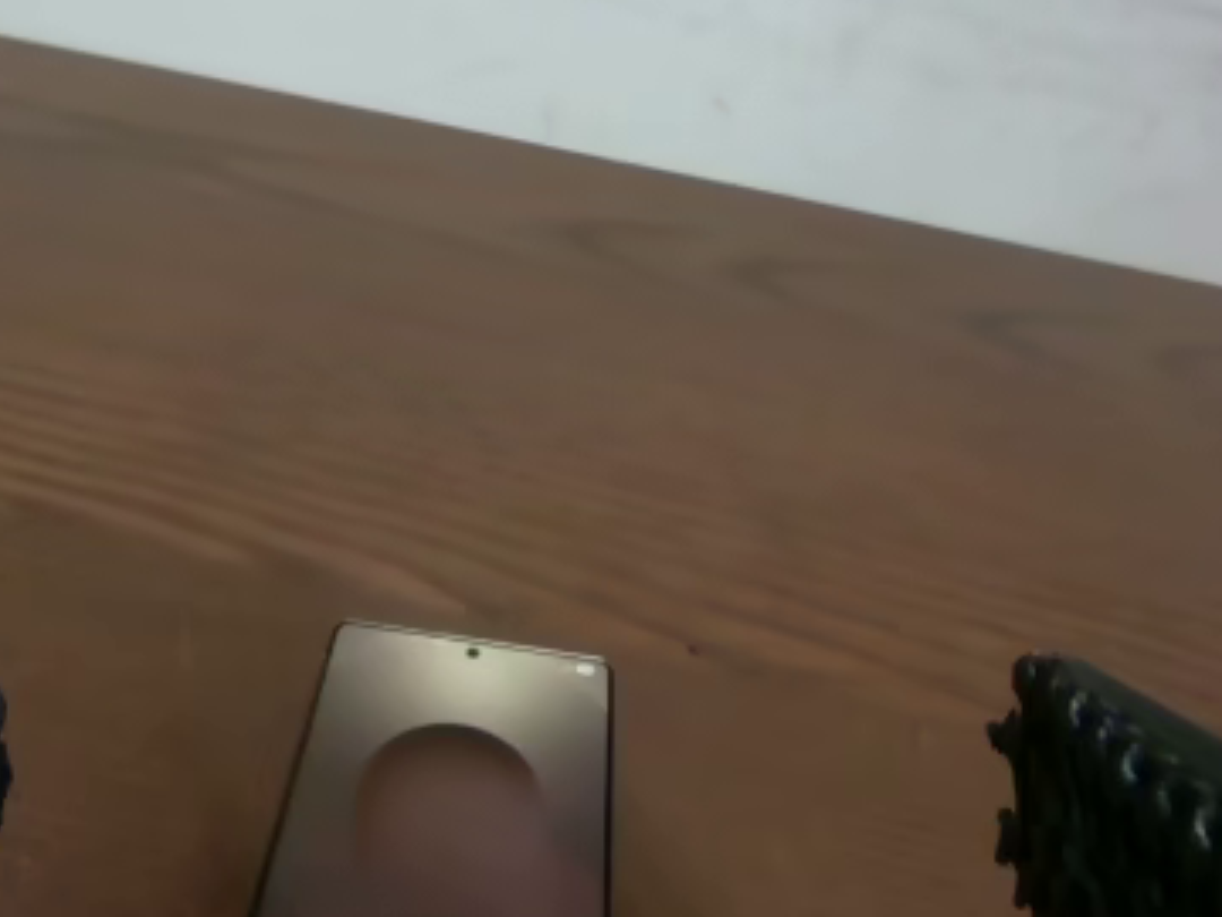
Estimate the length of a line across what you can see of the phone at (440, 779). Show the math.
Real span ≈ 7.8 cm
Endpoints: (292, 777), (608, 783)
Apparent span = √((608 − 292)² + (783 − 777)²) = 316 px
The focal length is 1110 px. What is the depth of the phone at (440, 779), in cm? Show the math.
Distance = focal length × real span ÷ apparent span = 1110 × 7.8 ÷ 316 = 27.4 cm
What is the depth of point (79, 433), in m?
0.354
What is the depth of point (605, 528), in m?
0.358
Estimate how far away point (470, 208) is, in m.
0.529
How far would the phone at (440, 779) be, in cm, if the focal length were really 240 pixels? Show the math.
Distance = focal length × real span ÷ apparent span = 240 × 7.8 ÷ 316 = 5.9 cm
